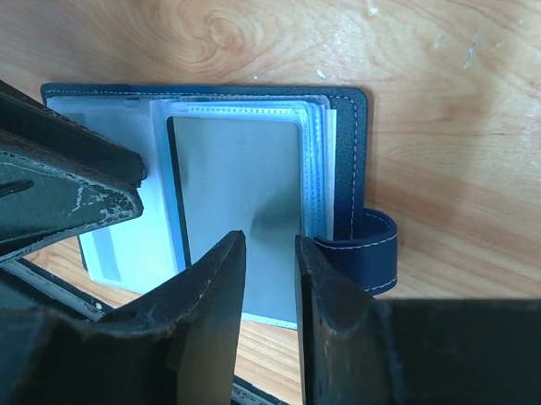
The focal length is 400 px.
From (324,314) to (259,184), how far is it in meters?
0.079

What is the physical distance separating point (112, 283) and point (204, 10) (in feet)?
0.462

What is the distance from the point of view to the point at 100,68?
17.4 cm

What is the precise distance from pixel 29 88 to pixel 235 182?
0.128m

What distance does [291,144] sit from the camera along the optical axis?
0.445 ft

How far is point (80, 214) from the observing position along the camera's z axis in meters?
0.142

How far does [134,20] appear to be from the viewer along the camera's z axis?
0.157 m

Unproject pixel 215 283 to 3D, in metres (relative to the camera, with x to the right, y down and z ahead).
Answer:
(-0.014, 0.020, 0.098)

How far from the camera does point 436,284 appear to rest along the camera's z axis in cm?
14.1

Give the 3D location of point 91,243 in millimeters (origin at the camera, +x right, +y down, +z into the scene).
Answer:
(-90, 21, 203)

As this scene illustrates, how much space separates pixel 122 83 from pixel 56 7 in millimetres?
44

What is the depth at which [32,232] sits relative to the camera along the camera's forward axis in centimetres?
14.0

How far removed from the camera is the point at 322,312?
0.075m

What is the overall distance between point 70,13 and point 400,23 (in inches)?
5.49

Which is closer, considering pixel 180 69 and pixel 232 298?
pixel 232 298

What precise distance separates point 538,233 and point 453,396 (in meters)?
0.114

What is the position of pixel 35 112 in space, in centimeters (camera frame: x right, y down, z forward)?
(-8.4, -3.2, 14.3)

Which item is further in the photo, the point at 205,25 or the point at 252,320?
the point at 252,320

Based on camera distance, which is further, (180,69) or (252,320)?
(252,320)

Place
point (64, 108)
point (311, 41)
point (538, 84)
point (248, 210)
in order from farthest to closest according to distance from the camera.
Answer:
point (64, 108), point (248, 210), point (311, 41), point (538, 84)

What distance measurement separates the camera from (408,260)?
0.467 ft

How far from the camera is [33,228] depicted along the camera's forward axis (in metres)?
0.139

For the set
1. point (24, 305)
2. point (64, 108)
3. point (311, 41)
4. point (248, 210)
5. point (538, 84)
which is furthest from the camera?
point (24, 305)
